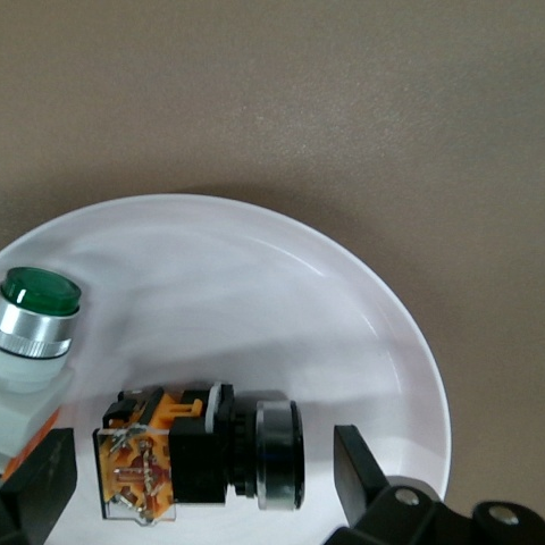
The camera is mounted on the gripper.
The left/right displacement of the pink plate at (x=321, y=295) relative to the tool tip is 4.1 centimeters to the right.
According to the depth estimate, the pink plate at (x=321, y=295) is 15.1 centimeters from the camera.
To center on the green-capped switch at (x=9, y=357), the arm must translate left.
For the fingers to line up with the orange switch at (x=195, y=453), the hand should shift 0.1 centimeters to the left.
